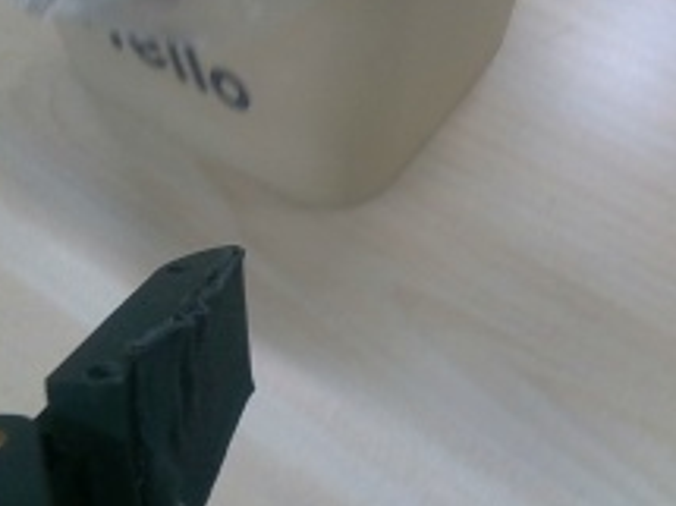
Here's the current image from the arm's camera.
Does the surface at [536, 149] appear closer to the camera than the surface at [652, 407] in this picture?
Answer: no
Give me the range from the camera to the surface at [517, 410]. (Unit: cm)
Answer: 20.6 cm
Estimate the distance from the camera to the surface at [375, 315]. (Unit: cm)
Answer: 22.2 cm
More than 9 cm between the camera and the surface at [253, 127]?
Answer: yes
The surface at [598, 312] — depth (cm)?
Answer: 22.4 cm
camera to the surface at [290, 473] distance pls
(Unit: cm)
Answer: 19.7 cm
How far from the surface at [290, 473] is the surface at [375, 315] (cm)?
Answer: 5.5 cm
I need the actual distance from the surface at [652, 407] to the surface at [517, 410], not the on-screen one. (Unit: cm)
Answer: 4.4 cm
